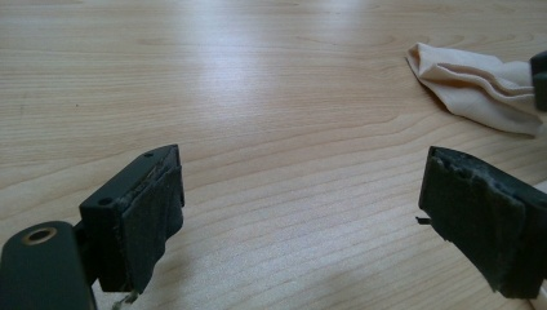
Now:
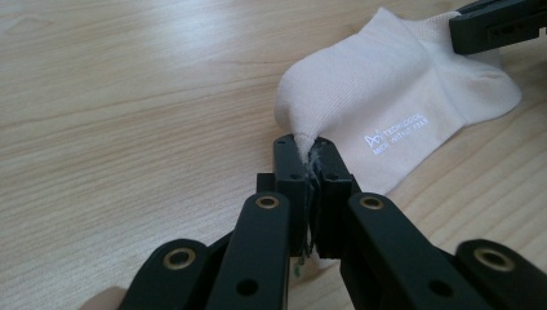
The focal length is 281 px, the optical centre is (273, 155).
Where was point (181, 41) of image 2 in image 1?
[281, 24]
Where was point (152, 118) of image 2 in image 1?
[266, 56]
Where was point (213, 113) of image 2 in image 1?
[304, 61]
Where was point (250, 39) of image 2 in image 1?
[326, 30]
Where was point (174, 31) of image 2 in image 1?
[276, 18]
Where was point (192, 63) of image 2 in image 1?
[289, 36]
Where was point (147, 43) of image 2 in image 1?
[260, 21]
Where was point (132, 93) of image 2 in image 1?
[252, 43]
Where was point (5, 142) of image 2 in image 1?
[179, 51]
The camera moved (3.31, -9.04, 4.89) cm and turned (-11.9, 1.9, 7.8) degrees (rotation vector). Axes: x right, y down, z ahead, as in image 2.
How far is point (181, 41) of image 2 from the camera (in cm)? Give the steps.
Same point in image 1: (281, 24)
Lens distortion: small
Without the rotation = (281, 24) rotated by (11.9, -1.9, -7.8) degrees = (248, -55)
Parallax in y = -55 - 41 = -96 px
Pixels from centre = -55 - 155 = -210 px
Depth = (focal length · move down - pixels from centre · move ahead) / parallax = (281 · (-9.04) - (-210) · 4.89) / (-96) = (-2540.24 - (-1026.9)) / (-96) = -1513.34 / (-96) = 15.8 cm
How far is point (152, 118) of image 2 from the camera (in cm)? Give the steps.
Same point in image 1: (266, 56)
Lens distortion: small
Without the rotation = (266, 56) rotated by (11.9, -1.9, -7.8) degrees = (236, -13)
Parallax in y = -13 - 118 = -131 px
Pixels from centre = -13 - 155 = -168 px
Depth = (focal length · move down - pixels from centre · move ahead) / parallax = (281 · (-9.04) - (-168) · 4.89) / (-131) = (-2540.24 - (-821.52)) / (-131) = -1718.72 / (-131) = 13.1 cm
